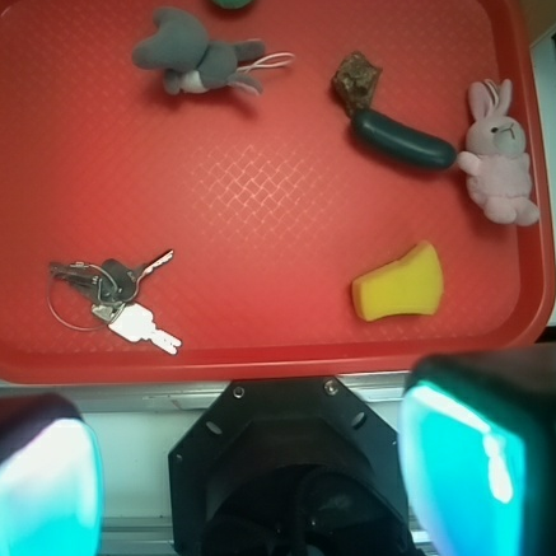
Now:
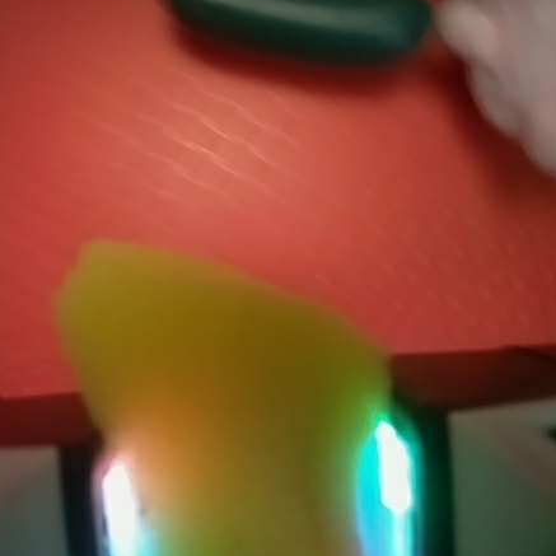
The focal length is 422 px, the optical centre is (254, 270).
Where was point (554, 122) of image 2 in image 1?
[497, 204]
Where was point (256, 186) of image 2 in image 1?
[369, 209]
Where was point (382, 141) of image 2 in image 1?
[426, 201]
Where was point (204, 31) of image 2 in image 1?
[363, 141]
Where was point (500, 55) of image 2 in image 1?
[480, 175]
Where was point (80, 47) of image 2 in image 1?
[306, 134]
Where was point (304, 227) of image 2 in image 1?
[386, 231]
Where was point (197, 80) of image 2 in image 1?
[353, 159]
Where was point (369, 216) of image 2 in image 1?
[415, 232]
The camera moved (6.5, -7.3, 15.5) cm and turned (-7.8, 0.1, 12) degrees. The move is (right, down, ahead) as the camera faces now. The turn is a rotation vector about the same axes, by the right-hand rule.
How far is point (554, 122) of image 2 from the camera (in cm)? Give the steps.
In image 1: (497, 204)
Lens distortion: too large to triangulate
Estimated depth ≈ 10.3 cm
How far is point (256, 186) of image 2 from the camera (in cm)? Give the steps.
In image 1: (369, 209)
Lens distortion: small
Corrected for the turn = (369, 209) rotated by (7.8, -0.1, -12) degrees = (350, 126)
Parallax in x = 350 − 256 = 94 px
Pixels from centre = 350 − 254 = 96 px
Depth = (focal length × move right − pixels from centre × move ahead) / parallax = (422 × 6.5 − 96 × 15.5) / 94 = (2743 − 1488) / 94 = 1255 / 94 = 13.4 cm
